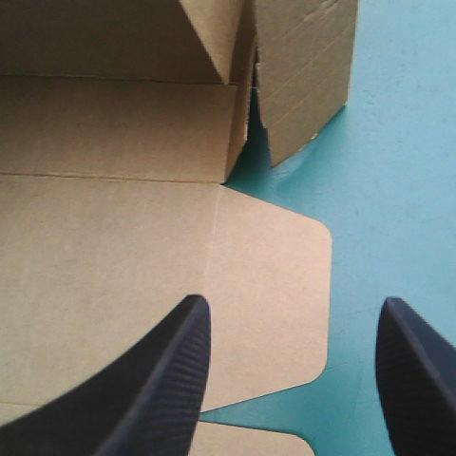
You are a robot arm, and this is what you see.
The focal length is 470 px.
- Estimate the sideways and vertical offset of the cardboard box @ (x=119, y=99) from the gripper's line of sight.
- Jog 156 millimeters to the left and 12 millimeters up.
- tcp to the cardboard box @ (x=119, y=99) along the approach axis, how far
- Around 334 millimeters forward.
